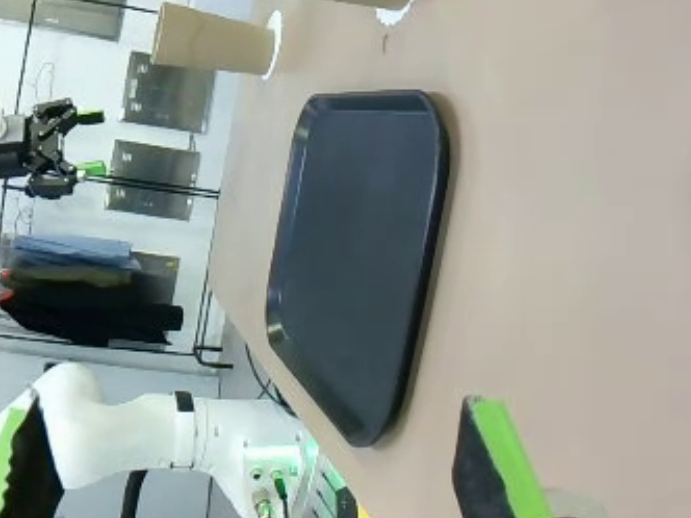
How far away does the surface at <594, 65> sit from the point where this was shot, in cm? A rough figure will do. Close to 36 cm.
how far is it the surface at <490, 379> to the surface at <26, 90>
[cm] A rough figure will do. approx 416 cm
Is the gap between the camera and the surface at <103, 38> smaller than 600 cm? Yes.
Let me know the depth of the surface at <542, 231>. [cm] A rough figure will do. Approximately 39 cm.
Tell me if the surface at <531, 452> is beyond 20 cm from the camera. Yes.
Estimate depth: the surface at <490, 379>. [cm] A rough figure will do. That's 42 cm.
